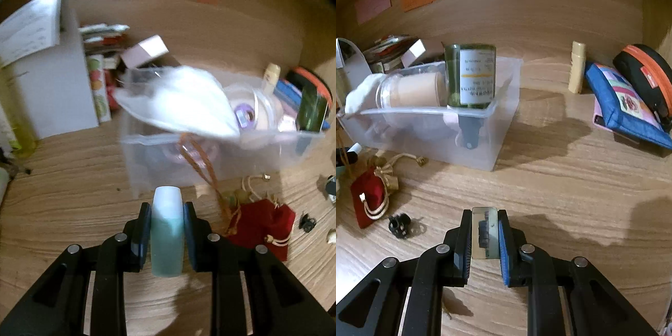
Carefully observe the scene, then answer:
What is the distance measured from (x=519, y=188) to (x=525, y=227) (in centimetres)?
4.0

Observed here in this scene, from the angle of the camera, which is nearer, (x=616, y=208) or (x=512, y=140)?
(x=616, y=208)

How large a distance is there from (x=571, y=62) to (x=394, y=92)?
1.059ft

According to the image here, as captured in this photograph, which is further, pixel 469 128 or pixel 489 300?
pixel 469 128

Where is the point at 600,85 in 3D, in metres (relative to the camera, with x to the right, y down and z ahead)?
(0.143, -0.119, 0.204)

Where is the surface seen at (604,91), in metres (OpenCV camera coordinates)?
(0.139, -0.102, 0.188)

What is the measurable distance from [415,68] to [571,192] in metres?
0.323

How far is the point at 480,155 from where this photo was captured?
165 millimetres

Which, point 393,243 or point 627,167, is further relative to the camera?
point 627,167

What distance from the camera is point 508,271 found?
67 mm

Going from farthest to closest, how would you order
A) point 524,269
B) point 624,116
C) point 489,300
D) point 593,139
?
point 593,139 → point 624,116 → point 489,300 → point 524,269

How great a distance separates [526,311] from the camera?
9.3 cm

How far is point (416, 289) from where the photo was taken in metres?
0.046

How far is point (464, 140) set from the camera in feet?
0.502

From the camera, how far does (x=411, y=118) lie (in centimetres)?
14.3

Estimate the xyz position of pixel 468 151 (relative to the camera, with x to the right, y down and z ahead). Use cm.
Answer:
(-3.4, -1.6, 16.5)

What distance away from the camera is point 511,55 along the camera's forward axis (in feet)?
1.014

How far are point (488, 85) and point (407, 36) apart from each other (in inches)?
13.53

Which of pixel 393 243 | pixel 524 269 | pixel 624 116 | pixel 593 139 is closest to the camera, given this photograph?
pixel 524 269

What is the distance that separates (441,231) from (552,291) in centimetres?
11.5

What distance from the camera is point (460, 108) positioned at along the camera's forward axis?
0.126 m

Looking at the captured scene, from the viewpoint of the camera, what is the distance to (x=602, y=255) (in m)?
0.117

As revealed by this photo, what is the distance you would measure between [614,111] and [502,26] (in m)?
0.267
